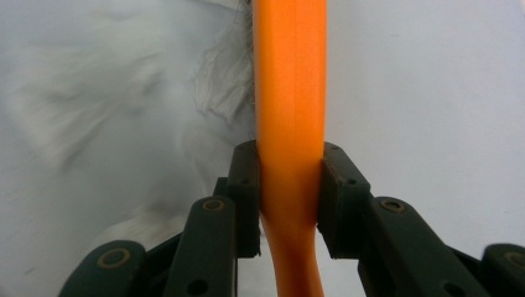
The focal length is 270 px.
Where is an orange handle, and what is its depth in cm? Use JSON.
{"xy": [289, 20], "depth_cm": 8.0}
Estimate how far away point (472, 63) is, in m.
0.180
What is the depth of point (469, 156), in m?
0.187
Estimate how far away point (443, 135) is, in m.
0.181
